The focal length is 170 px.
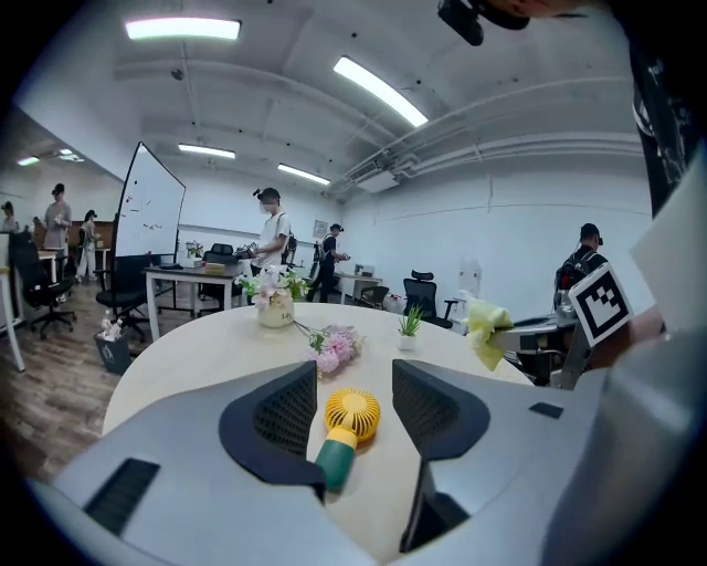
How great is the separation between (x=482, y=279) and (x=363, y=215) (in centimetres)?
356.3

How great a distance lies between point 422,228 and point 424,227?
0.049 m

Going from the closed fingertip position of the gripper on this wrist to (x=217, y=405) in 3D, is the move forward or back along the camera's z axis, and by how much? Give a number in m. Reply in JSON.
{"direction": "back", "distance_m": 0.066}

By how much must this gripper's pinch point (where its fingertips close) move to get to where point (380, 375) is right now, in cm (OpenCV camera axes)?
(5.3, 15.1, 22.5)

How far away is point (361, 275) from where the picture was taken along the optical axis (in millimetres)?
3954

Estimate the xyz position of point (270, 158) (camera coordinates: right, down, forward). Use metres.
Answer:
(-2.061, -3.084, 3.387)

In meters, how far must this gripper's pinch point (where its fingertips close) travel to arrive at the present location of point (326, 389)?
0.225

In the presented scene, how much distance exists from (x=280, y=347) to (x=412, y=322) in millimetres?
374

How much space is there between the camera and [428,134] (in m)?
2.212

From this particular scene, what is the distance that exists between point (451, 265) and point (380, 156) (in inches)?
101.08

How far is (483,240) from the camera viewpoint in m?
2.157

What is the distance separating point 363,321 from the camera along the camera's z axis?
0.699 m

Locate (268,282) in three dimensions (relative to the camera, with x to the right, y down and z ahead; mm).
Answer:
(-241, 2, 454)

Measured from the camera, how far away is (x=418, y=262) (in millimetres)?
3117

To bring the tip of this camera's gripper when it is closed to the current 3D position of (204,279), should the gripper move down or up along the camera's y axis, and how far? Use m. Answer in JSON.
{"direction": "up", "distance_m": 0.075}

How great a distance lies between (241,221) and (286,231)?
3.241 meters

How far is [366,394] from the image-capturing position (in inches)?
8.57

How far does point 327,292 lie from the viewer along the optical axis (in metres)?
3.476

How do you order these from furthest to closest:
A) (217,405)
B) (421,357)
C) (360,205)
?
(360,205) > (421,357) > (217,405)

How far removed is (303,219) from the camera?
16.031 feet

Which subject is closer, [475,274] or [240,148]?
[475,274]

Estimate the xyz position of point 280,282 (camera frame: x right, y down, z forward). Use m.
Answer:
(-0.213, 0.002, 0.470)

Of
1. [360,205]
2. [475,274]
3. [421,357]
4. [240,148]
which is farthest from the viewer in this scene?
[360,205]

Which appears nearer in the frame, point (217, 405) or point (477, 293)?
point (217, 405)

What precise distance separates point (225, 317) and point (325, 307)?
446 mm

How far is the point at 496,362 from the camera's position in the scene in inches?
7.42

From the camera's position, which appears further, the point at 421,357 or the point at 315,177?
the point at 315,177
